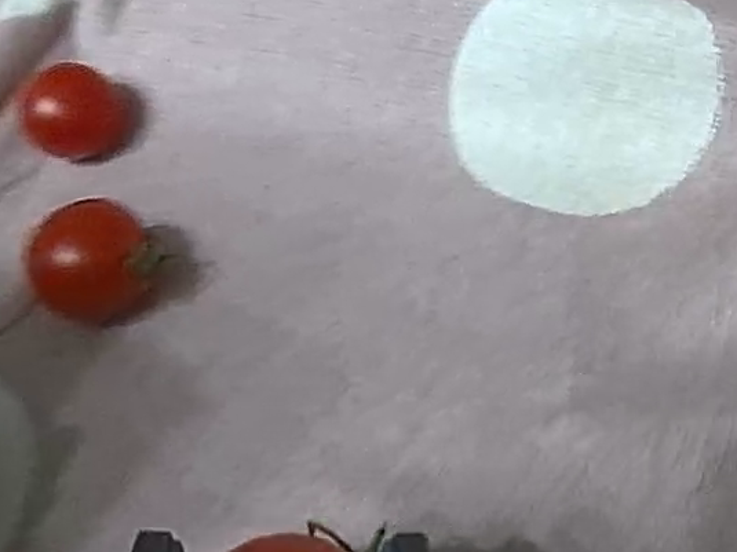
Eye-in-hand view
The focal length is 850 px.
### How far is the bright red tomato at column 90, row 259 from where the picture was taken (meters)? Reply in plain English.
Along the camera's viewing axis, the bright red tomato at column 90, row 259 is 0.191m out.

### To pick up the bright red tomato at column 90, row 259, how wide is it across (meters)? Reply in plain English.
A grasp on the bright red tomato at column 90, row 259 requires a jaw opening of about 0.031m.

